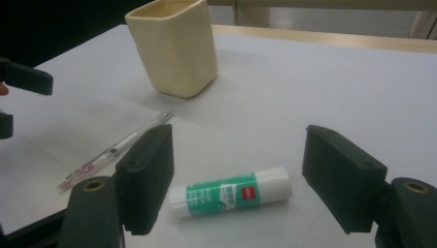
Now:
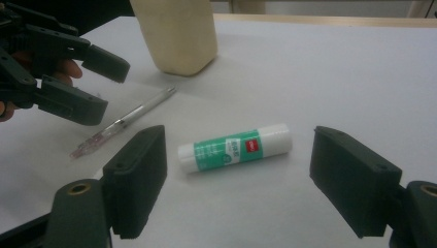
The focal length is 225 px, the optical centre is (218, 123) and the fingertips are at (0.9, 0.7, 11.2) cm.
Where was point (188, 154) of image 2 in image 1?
[179, 200]
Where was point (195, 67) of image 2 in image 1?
[193, 90]
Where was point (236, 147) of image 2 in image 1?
[231, 194]
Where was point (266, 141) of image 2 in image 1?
[264, 187]
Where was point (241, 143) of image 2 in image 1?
[237, 189]
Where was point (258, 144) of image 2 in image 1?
[255, 191]
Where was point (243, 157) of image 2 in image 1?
[239, 204]
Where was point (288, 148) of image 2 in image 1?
[287, 195]
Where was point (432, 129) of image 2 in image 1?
out of view
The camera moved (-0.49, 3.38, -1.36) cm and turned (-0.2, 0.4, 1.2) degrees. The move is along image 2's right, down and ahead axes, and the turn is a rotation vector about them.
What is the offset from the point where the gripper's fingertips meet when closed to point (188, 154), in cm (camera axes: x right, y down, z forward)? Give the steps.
In image 1: (179, 200)
Lens distortion: small
Corrected for the turn = (179, 200) rotated by (0.2, -0.4, -1.2) degrees = (179, 200)
Shift in y = 200 - 154 = 46 px
Pixels from centre = 200 - 123 = 77 px
Depth = (focal length * move down - pixels from centre * move ahead) / shift = (225 * 3.38 - 77 * (-1.36)) / 46 = (760.5 - (-104.72)) / 46 = 865.22 / 46 = 18.8 cm
Right of the camera = (x - centre x) * depth / focal length = (188 - 218) * 18.8 / 225 = -2.5 cm
Down from the camera = (y - centre y) * depth / focal length = (154 - 123) * 18.8 / 225 = 2.6 cm
From the fingertips = (right, down, depth) - fingertips = (-2.5, 2.6, 18.8) - (0.9, 0.7, 11.2) = (-3.4, 1.9, 7.6) cm
Would the fingertips close on that exact spot? no
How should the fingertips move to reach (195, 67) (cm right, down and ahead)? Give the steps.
In image 1: (193, 90)
Lens distortion: small
Corrected for the turn = (193, 90) rotated by (0.2, -0.4, -1.2) degrees = (191, 90)
Shift in y = 90 - 67 = 23 px
Pixels from centre = 90 - 123 = -33 px
Depth = (focal length * move down - pixels from centre * move ahead) / shift = (225 * 3.38 - (-33) * (-1.36)) / 23 = (760.5 - 44.88) / 23 = 715.62 / 23 = 31.1 cm
Right of the camera = (x - centre x) * depth / focal length = (195 - 218) * 31.1 / 225 = -3.2 cm
Down from the camera = (y - centre y) * depth / focal length = (67 - 123) * 31.1 / 225 = -7.7 cm
From the fingertips = (right, down, depth) - fingertips = (-3.2, -7.7, 31.1) - (0.9, 0.7, 11.2) = (-4.1, -8.4, 19.9) cm
Would the fingertips close on that exact spot? no
